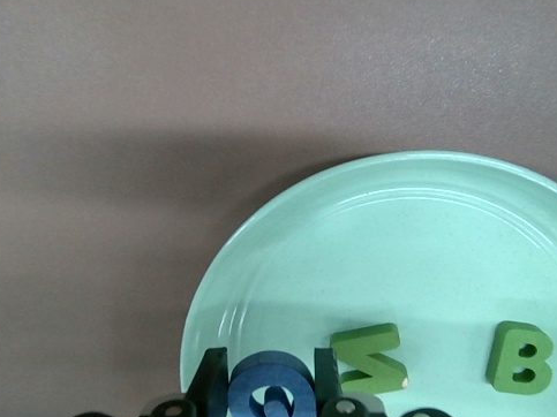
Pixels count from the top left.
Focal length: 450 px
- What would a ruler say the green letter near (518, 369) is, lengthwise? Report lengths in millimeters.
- roughly 32 mm
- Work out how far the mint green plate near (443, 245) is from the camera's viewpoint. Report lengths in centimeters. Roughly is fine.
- roughly 19 cm
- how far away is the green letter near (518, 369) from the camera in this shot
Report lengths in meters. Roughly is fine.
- roughly 0.20 m
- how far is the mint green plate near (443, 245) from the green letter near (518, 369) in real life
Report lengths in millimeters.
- roughly 67 mm
